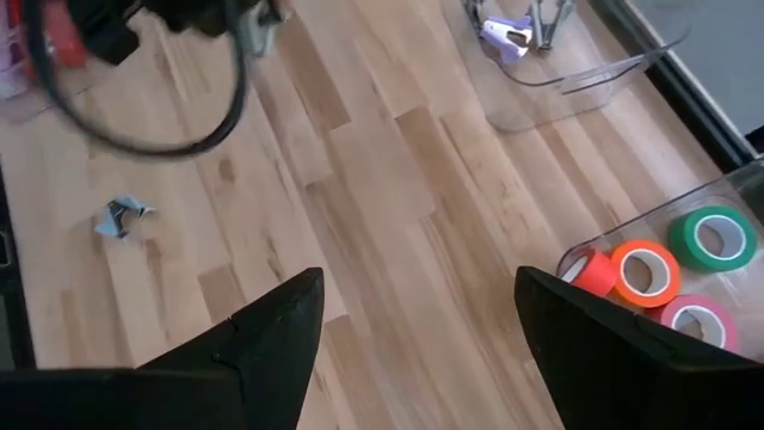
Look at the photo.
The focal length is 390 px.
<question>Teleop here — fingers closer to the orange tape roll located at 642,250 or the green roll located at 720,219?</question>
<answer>The orange tape roll</answer>
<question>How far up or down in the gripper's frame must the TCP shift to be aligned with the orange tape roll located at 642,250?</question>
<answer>9.9 cm down</answer>
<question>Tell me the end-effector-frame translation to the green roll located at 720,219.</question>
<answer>29.8 cm right, 7.3 cm down and 23.7 cm forward</answer>
